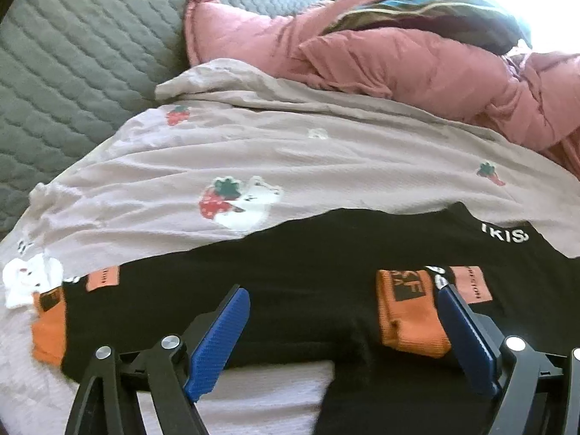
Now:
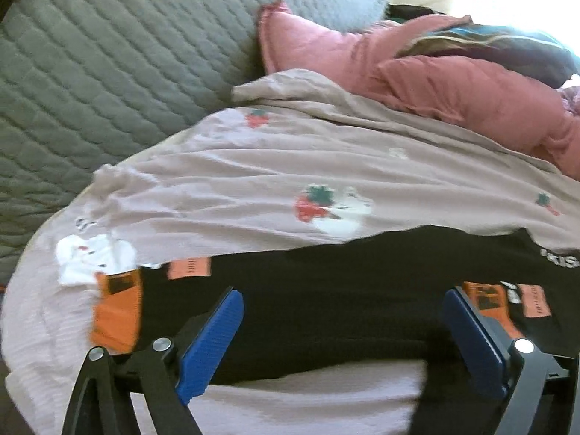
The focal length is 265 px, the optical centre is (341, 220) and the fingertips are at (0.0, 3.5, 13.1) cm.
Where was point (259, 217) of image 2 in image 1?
[166, 218]
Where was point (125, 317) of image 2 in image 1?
[55, 332]
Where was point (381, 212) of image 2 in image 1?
[289, 200]
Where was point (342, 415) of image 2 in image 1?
[236, 422]
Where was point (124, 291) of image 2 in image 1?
[53, 308]
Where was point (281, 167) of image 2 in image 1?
[191, 163]
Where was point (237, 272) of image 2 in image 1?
[142, 278]
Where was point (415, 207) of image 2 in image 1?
[330, 190]
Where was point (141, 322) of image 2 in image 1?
[67, 336]
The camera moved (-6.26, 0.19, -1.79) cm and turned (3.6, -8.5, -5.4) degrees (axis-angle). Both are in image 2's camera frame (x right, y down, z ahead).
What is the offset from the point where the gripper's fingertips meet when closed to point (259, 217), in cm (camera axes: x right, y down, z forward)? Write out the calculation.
In image 1: (166, 218)
Lens distortion: too large to triangulate
Depth ~ 29.1 cm
Right of the camera ~ -9.3 cm
Down from the camera ~ -0.4 cm
From the fingertips = (right, down, depth) - fingertips = (-9.3, -0.4, 29.1) - (0.0, 3.5, 13.1) = (-9.3, -3.9, 16.0) cm
Between the fingers? no
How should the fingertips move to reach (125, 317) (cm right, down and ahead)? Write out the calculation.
In image 1: (55, 332)
Lens distortion: too large to triangulate
Depth ~ 15.8 cm
Right of the camera ~ -18.5 cm
Down from the camera ~ 8.2 cm
From the fingertips = (right, down, depth) - fingertips = (-18.5, 8.2, 15.8) - (0.0, 3.5, 13.1) = (-18.5, 4.7, 2.7) cm
Between the fingers? no
